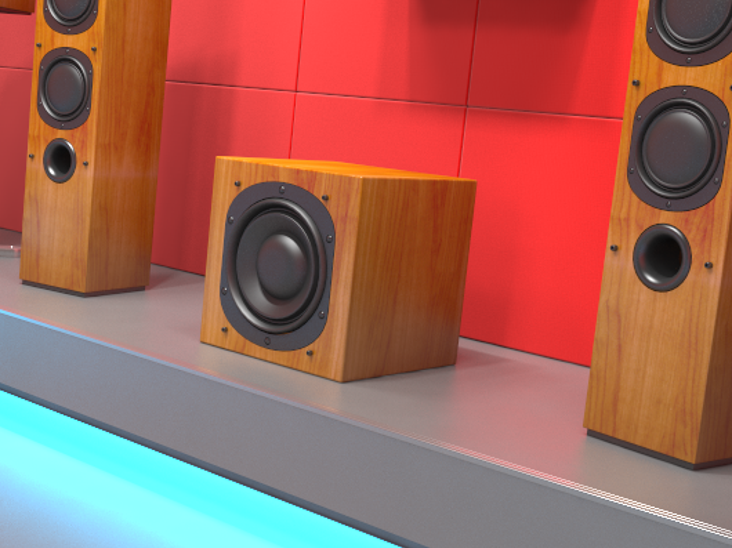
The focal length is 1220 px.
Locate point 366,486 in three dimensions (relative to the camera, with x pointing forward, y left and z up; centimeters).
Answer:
(187, 0, -32)

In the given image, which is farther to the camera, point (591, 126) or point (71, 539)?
point (591, 126)

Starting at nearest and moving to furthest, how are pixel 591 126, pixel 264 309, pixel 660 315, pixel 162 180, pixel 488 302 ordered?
1. pixel 660 315
2. pixel 264 309
3. pixel 591 126
4. pixel 488 302
5. pixel 162 180

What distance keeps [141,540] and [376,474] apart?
1.36 ft

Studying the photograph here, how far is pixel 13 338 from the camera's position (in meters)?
2.43

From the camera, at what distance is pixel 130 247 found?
2.81 m

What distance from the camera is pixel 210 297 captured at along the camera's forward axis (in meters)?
2.32

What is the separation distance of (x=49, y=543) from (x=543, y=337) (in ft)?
3.74

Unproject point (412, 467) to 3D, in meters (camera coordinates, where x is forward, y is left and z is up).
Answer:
(1.81, -0.07, -0.28)

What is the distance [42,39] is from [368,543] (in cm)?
137

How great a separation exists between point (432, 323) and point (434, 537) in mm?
594

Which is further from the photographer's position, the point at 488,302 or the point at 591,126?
the point at 488,302

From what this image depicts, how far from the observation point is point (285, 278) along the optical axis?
2192mm

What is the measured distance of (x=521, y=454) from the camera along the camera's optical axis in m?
1.79

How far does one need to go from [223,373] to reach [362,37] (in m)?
1.06

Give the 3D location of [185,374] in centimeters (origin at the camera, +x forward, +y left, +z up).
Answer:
(211, 31, -18)

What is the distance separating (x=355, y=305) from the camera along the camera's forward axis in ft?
6.96

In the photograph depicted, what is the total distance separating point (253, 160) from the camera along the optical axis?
88.5 inches

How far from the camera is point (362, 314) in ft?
7.02

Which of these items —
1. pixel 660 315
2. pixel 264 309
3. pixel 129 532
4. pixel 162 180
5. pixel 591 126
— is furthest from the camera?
pixel 162 180

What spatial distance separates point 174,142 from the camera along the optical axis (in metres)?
3.26

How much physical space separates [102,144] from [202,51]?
24.1 inches

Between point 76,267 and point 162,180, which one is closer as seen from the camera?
point 76,267
